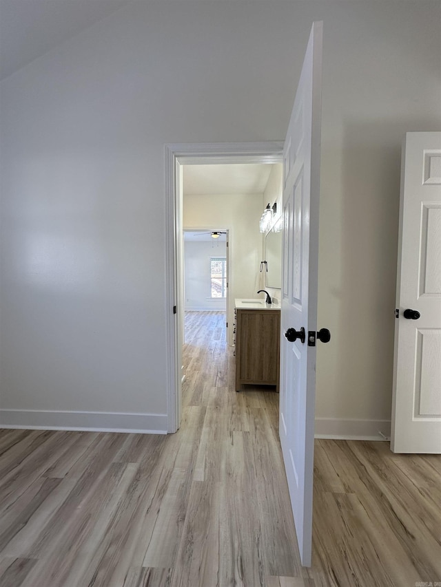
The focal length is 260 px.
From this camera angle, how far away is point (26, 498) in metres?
1.34

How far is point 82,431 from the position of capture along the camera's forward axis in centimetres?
195

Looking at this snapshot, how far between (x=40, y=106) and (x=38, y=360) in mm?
1850

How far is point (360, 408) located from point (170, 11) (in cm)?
303

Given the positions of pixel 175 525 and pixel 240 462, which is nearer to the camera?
pixel 175 525

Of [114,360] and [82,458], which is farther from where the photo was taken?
[114,360]

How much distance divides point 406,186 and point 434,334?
0.93 meters

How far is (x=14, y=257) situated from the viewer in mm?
1952

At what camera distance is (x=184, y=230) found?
434 centimetres

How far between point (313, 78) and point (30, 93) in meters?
2.03

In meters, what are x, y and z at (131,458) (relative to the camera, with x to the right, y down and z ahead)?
(-0.56, 1.04, 1.64)

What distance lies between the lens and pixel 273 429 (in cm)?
196

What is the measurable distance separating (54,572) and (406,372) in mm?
2027

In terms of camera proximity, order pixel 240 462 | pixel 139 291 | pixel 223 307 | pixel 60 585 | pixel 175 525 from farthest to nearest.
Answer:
pixel 223 307 > pixel 139 291 > pixel 240 462 > pixel 175 525 > pixel 60 585

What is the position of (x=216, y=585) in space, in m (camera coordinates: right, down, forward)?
(-0.01, 1.08, 0.96)

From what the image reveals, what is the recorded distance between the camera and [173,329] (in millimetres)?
1909

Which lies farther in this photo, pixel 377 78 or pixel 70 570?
pixel 377 78

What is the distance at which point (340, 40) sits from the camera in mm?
1707

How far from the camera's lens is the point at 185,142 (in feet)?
5.97

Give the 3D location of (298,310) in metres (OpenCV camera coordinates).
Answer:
(0.35, 0.08, 1.17)

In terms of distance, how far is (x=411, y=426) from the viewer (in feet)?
5.52

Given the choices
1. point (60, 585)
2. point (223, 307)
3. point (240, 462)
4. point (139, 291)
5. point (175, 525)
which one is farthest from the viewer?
point (223, 307)

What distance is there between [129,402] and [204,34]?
2629mm
